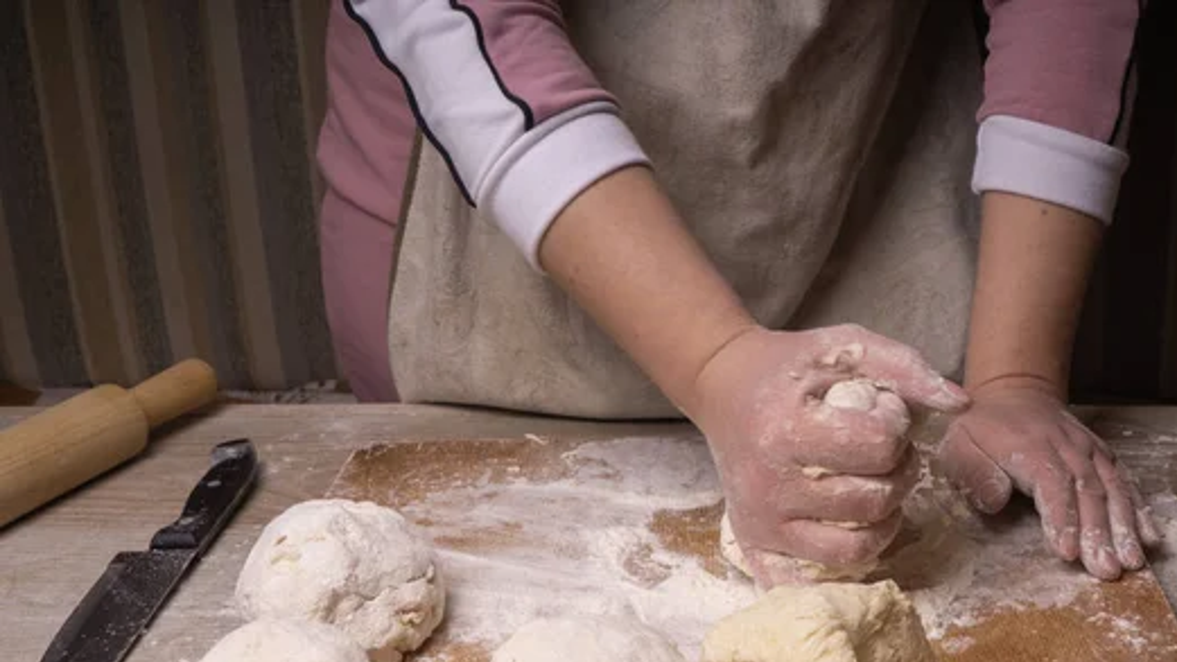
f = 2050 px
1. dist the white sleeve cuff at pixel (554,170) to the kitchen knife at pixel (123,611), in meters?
0.350
